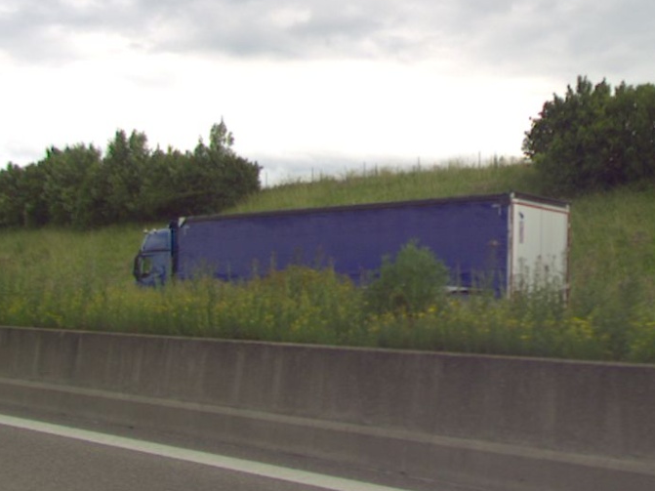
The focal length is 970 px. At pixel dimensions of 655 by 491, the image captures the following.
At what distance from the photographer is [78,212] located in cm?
7985

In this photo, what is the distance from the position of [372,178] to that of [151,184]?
19.7 metres

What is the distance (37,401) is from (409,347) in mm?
5175

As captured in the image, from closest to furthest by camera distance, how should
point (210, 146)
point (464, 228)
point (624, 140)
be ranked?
point (464, 228)
point (624, 140)
point (210, 146)

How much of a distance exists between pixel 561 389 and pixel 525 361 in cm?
36

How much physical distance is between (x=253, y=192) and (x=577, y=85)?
27210 mm

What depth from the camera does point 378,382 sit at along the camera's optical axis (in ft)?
25.2

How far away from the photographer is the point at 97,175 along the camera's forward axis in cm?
7656

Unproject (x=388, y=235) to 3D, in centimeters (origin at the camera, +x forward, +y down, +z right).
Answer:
(2595, -25, 167)

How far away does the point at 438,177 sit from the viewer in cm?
5935

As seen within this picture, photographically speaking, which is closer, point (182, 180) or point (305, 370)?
point (305, 370)

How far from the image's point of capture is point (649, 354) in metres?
6.38

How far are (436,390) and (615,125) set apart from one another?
41417 millimetres

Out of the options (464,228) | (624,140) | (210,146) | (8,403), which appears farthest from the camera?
(210,146)

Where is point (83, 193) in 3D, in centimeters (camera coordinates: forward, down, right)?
(7872, -395, -1888)

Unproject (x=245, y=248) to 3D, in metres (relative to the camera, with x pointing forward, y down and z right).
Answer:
(30.23, 0.09, -2.45)

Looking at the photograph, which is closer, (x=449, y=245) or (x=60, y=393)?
(x=60, y=393)

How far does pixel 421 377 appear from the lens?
7.34m

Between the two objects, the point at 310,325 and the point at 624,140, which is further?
the point at 624,140

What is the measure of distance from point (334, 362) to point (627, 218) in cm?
1671

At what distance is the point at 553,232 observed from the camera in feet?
72.5

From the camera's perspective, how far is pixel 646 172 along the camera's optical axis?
45.3 metres

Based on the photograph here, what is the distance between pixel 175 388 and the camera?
9.52 meters
